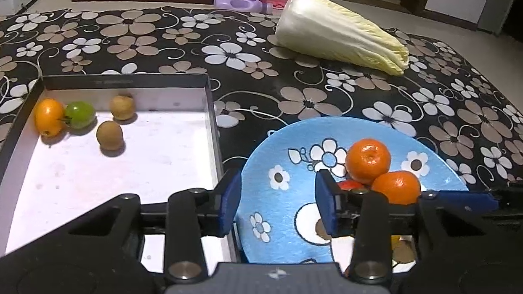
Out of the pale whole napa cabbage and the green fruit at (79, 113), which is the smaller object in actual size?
the green fruit
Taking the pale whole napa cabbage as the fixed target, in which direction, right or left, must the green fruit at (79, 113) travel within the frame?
right
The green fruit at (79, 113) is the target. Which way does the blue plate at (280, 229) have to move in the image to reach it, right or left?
left
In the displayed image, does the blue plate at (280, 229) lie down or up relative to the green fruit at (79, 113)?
down
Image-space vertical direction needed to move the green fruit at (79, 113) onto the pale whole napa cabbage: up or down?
up
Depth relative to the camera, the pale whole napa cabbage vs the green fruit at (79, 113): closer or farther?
farther
